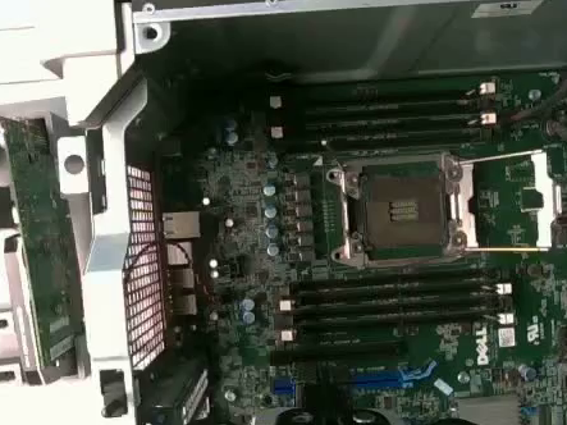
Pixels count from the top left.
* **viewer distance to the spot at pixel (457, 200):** 34 cm
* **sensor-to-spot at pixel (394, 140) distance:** 35 cm
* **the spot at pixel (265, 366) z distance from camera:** 35 cm
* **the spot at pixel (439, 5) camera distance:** 24 cm
